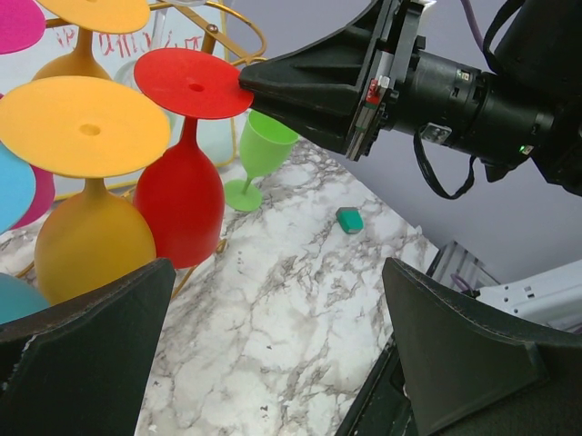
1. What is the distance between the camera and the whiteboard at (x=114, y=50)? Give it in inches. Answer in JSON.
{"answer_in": 19.1}
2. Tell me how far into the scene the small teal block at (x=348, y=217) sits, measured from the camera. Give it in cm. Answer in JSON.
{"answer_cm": 70.6}
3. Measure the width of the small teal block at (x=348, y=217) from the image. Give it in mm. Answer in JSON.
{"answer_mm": 47}
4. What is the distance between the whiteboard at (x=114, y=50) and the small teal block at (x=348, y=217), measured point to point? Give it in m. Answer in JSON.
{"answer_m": 0.477}
